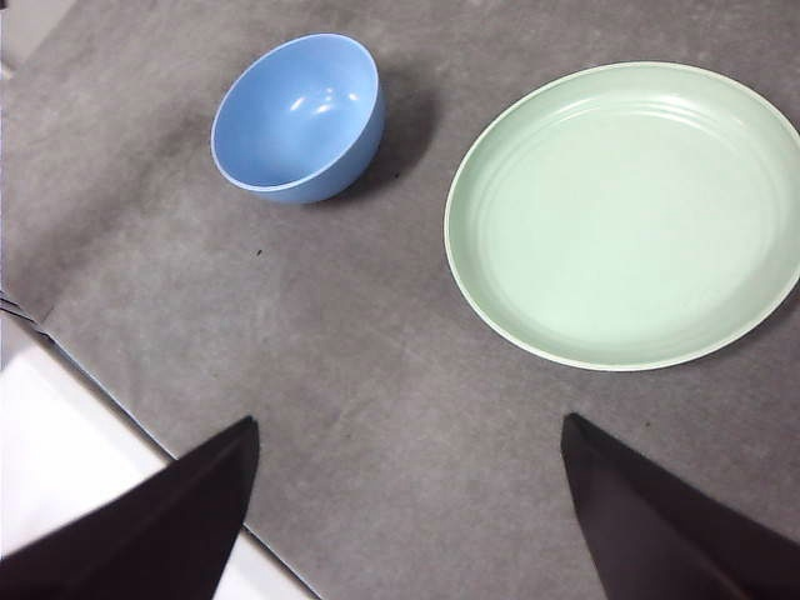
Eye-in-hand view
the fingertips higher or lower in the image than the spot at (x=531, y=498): higher
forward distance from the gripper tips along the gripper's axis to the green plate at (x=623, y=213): 9.2 inches
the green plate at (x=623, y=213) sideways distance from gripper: 5.1 inches right
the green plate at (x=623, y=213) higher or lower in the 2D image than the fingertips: higher
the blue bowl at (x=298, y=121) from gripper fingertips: 15.3 inches
